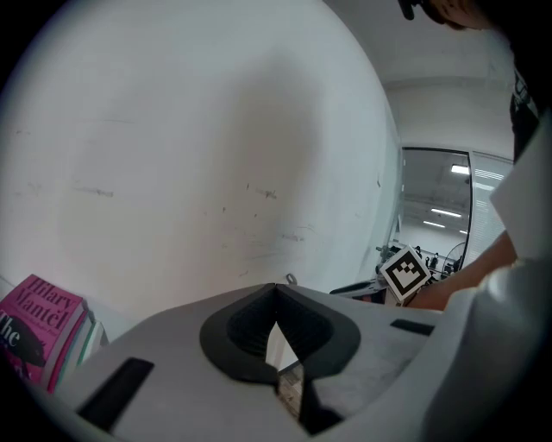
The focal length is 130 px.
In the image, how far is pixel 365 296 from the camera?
0.19 meters

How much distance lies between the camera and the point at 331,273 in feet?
1.71

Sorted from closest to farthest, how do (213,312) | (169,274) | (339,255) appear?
1. (213,312)
2. (169,274)
3. (339,255)

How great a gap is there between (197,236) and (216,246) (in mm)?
38

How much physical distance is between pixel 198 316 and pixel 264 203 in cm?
21.9

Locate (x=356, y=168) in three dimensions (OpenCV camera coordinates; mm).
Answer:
(334, -218, 472)

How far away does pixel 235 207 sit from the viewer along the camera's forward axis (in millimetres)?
224

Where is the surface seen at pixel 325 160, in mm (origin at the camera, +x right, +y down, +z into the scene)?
(141, -174, 340)

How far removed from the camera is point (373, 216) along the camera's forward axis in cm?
74.1

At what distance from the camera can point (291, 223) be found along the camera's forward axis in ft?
1.02

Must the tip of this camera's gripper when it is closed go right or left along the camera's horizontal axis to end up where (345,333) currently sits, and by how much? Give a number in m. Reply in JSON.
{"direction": "right", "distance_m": 0.024}

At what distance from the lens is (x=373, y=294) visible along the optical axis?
183 mm

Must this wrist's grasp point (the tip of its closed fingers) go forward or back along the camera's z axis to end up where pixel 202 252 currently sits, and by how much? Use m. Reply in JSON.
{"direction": "forward", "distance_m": 0.094}

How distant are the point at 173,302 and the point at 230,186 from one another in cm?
24.2

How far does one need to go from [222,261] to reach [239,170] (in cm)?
16.8

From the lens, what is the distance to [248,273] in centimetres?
27.0

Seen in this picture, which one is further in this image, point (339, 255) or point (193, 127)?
point (339, 255)

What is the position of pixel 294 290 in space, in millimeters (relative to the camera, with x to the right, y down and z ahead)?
(14, 54, 94)

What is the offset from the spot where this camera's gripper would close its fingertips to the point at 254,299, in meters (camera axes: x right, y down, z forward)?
(-0.023, 0.000, -0.030)

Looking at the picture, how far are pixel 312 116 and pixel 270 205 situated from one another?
10.29 inches

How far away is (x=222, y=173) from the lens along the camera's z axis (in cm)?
19.8

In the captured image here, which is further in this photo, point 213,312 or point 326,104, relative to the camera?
point 326,104

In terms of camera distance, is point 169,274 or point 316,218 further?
point 316,218

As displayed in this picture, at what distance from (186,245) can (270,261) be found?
0.18 m

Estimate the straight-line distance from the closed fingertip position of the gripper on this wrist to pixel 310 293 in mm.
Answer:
28

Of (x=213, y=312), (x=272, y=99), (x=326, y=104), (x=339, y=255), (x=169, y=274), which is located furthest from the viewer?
(x=339, y=255)

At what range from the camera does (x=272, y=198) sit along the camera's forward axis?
26.5 cm
